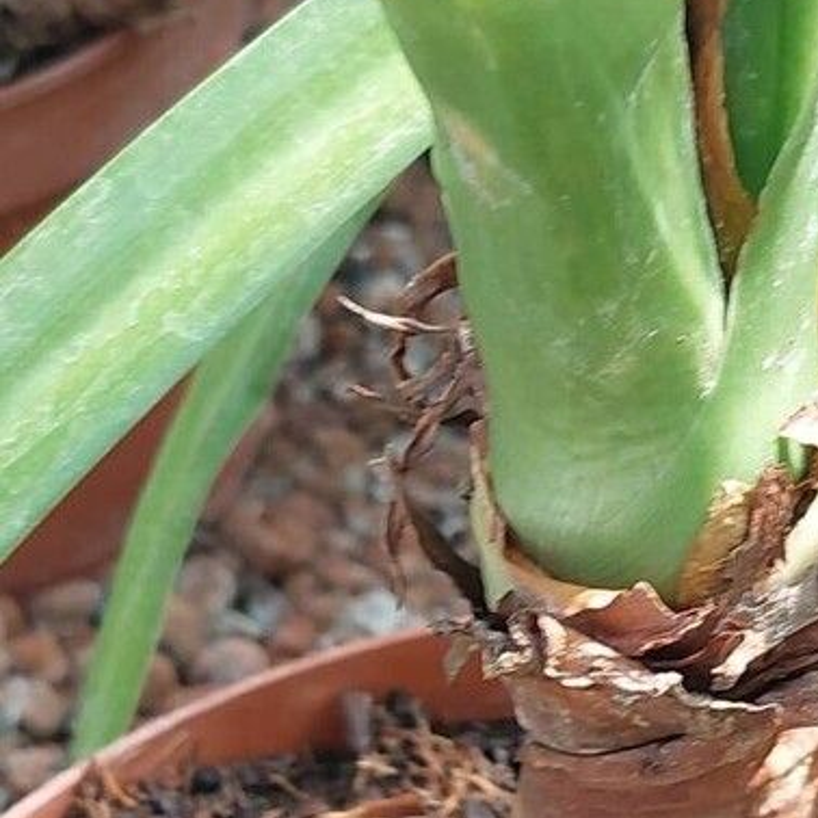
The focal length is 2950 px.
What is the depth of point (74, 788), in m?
0.526
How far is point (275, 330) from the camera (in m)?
0.476
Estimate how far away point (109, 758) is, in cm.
52.9
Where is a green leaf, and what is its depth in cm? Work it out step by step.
Pixel: (189, 487)
Edge pixels: (72, 751), (366, 206)
Size in the image = √((366 − 72)² + (751 − 206)²) = 619 px
Physical size ≈ 10.0 cm
Depth = focal length × physical size ÷ size in the image = 2950 × 10.0 ÷ 619 = 47.7 cm
